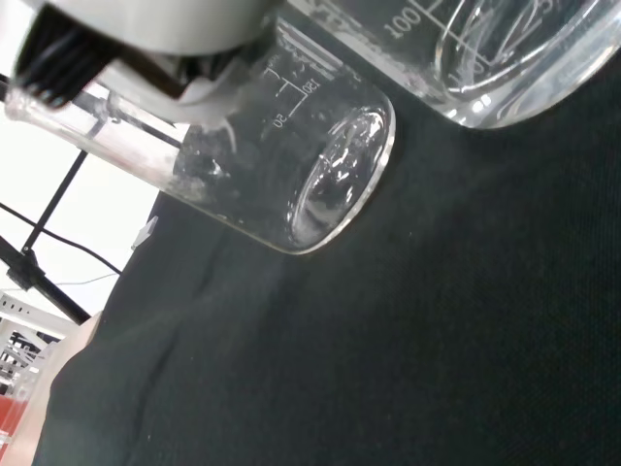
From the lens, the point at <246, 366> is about 19 centimetres away.
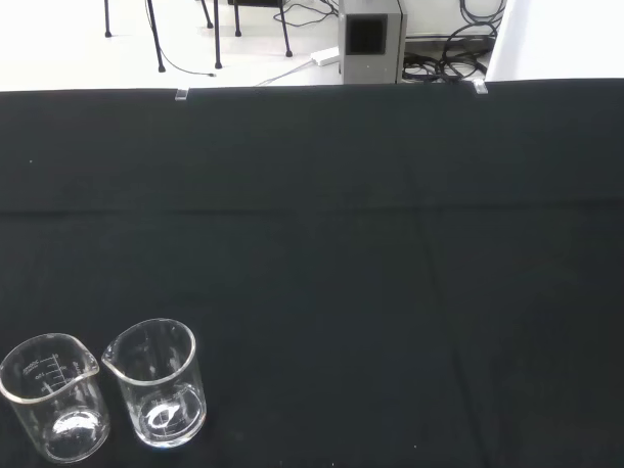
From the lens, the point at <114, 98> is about 101 centimetres away.
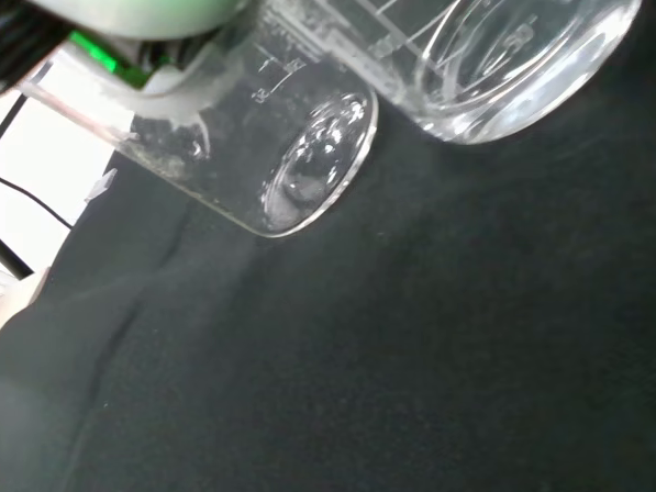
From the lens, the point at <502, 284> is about 13 centimetres away.
